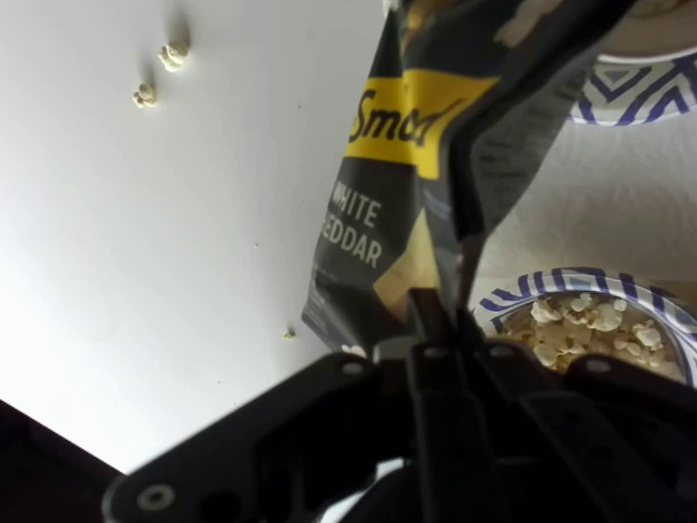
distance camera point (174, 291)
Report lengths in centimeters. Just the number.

50.0

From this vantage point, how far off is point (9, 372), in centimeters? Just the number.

66.7

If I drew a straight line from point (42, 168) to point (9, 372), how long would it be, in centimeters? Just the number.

28.3

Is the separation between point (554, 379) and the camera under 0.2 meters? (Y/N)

Y

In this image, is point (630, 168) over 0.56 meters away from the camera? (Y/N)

N

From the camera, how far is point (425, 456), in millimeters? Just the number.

89

